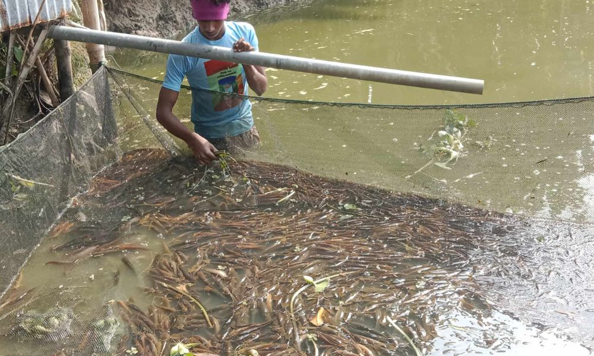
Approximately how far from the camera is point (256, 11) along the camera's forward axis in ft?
34.0

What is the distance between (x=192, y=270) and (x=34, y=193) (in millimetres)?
976

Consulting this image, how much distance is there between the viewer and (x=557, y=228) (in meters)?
2.98

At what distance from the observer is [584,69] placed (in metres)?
6.32

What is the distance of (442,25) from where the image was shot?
8383mm

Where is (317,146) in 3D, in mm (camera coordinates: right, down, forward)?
(124, -193, 3410)

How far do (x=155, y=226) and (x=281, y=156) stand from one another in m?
0.88

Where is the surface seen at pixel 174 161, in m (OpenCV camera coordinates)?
(-0.82, -0.11, 3.74)

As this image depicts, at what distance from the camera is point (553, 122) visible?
3.03 meters

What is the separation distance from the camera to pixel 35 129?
2.99m

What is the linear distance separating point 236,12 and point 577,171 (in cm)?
818

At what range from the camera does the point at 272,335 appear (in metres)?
2.41

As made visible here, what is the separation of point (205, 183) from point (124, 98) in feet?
2.70

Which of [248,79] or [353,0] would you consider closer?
[248,79]

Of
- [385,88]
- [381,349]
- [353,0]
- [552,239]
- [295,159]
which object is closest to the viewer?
[381,349]

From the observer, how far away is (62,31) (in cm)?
342

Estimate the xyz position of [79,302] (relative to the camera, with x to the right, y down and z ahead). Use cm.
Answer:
(-104, 59, 268)

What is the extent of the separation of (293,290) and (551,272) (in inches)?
48.6

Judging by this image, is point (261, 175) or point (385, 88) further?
point (385, 88)

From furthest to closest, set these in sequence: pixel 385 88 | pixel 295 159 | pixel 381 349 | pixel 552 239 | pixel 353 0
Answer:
1. pixel 353 0
2. pixel 385 88
3. pixel 295 159
4. pixel 552 239
5. pixel 381 349

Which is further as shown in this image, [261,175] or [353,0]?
[353,0]

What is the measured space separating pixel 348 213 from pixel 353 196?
16cm

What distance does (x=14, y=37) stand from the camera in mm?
3354
